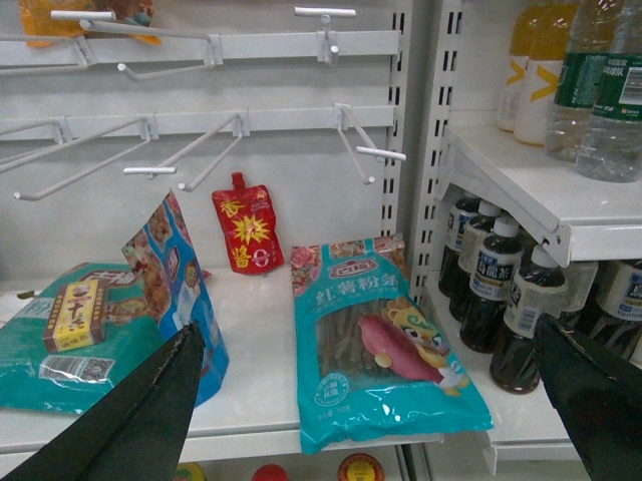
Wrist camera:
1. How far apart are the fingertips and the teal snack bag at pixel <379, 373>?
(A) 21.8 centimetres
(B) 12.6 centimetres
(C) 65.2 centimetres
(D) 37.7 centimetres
(D) 37.7 centimetres
